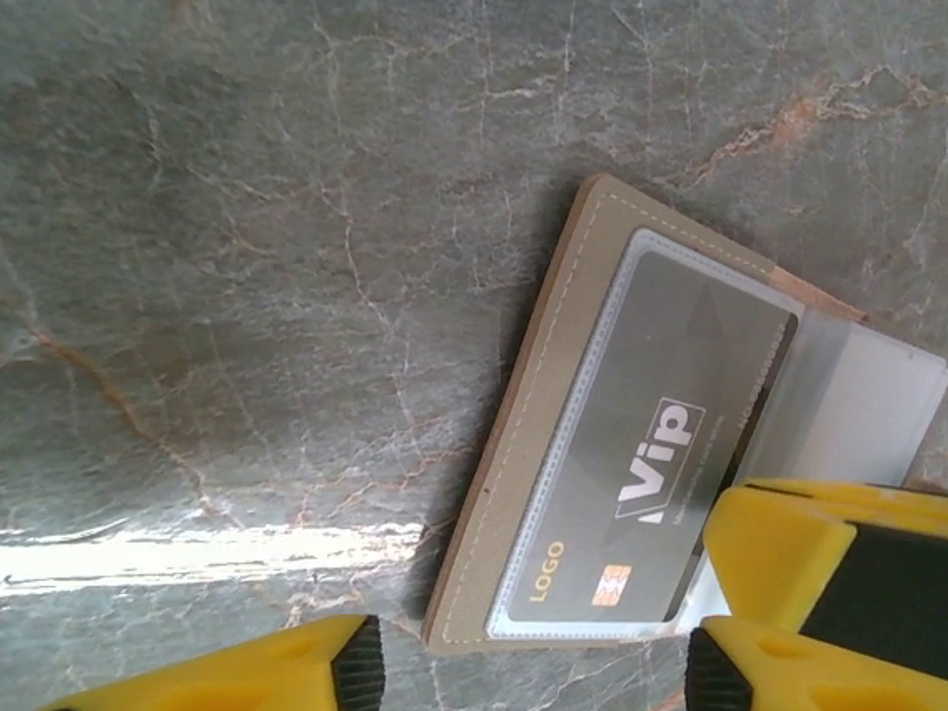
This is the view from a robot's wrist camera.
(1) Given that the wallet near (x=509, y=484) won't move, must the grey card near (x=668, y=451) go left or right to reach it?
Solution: Left.
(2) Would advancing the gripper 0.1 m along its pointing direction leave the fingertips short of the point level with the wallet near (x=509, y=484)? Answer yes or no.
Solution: No.
